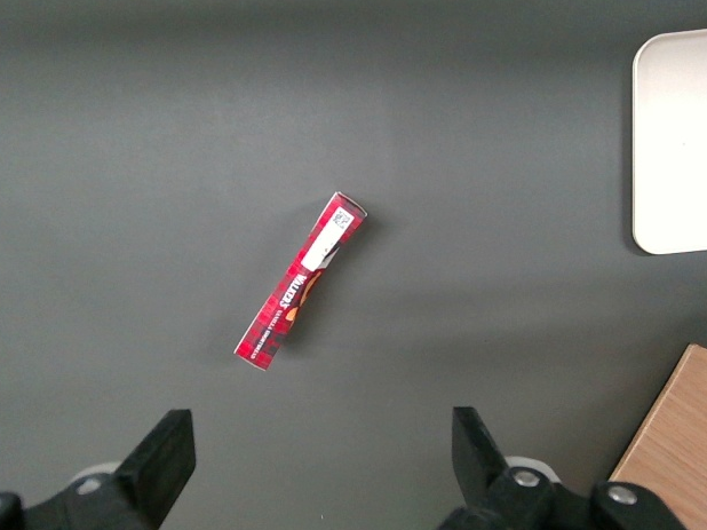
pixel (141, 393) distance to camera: 0.59 m
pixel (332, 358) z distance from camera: 0.58 m
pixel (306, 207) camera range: 0.55 m
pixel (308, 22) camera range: 0.52 m
